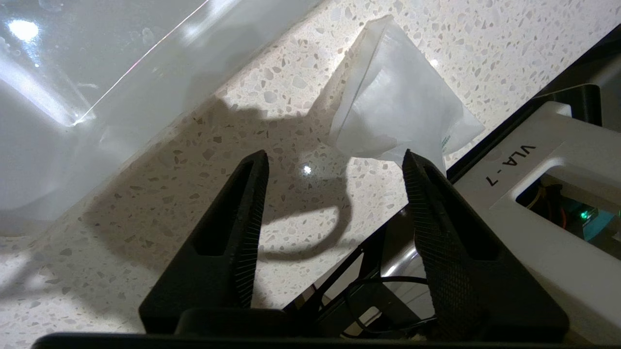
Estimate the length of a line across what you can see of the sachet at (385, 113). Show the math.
True span ≈ 6.5 cm
Opposite edges: (339, 152), (436, 71)
Span in pixels = √((436 − 339)² + (152 − 71)²) = 126 px
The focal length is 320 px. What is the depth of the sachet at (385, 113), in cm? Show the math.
Distance from the camera = focal length × true span ÷ span in pixels = 320 × 6.5 ÷ 126 = 16.5 cm
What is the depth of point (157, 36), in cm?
22.1
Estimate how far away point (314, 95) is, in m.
0.15
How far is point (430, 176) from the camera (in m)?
0.12
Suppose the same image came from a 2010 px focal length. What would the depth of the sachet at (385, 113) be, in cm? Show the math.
Distance from the camera = focal length × true span ÷ span in pixels = 2010 × 6.5 ÷ 126 = 103.7 cm
